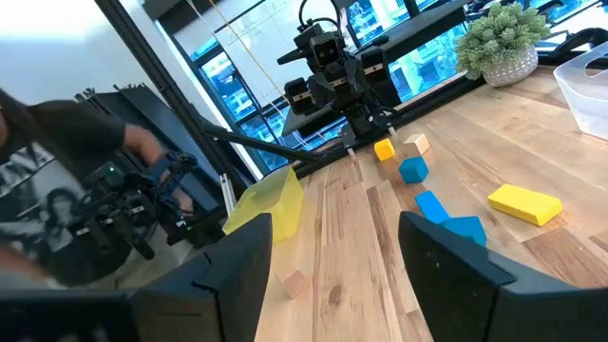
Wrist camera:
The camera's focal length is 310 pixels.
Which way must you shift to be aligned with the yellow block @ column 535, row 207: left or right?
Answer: right
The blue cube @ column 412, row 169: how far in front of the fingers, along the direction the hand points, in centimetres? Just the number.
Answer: 34.6
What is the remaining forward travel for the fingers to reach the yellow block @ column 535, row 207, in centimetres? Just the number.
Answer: 17.1
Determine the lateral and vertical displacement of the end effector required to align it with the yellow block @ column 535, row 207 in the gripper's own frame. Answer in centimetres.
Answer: right 20.8; down 8.1
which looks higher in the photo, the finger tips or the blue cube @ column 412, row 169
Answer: the blue cube @ column 412, row 169
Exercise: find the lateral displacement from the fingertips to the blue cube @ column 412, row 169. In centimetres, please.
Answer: right 14.5
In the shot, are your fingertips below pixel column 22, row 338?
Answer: no
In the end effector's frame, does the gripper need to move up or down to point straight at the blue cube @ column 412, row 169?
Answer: down
